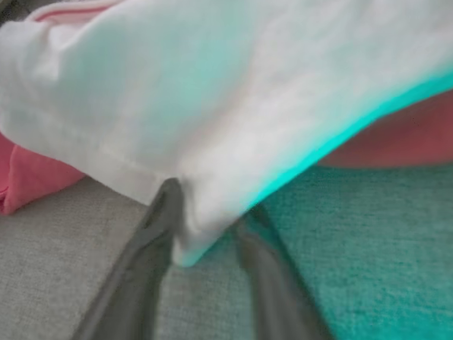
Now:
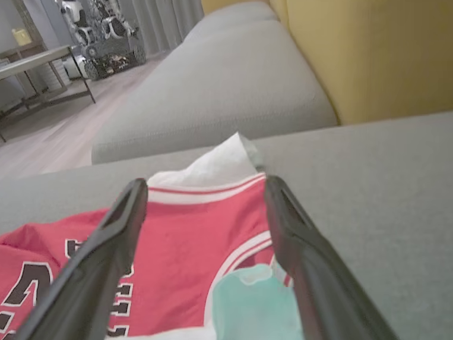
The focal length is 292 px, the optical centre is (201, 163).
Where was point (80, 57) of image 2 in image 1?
out of view
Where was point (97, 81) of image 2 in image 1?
out of view
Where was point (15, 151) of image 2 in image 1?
hidden
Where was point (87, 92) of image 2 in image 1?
out of view
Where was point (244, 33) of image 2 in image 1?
out of view
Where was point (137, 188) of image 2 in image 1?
on the gripper
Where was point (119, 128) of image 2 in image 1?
out of view
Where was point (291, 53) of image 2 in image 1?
out of view
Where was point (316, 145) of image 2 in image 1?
out of view
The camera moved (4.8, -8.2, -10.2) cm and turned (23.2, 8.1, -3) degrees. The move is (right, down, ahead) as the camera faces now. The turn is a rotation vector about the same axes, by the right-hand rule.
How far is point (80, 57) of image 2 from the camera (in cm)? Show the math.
In image 1: out of view, so can't triangulate
Depth by eye ≈ 346.0 cm
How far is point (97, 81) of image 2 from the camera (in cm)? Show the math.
In image 1: out of view, so can't triangulate
Depth by eye ≈ 320.4 cm
